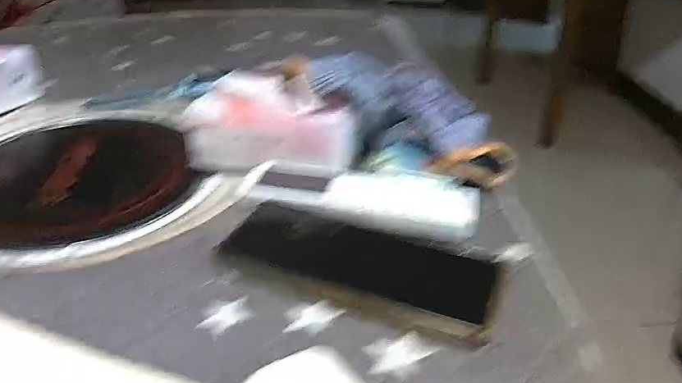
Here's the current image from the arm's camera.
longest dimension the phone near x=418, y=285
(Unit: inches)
Roughly 6.4 inches at its longest.

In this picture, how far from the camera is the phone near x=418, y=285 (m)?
Its depth is about 0.330 meters.

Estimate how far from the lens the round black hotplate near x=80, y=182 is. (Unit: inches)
Close to 18.5 inches.

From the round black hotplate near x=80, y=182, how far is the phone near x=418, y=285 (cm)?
Around 28.1 centimeters.

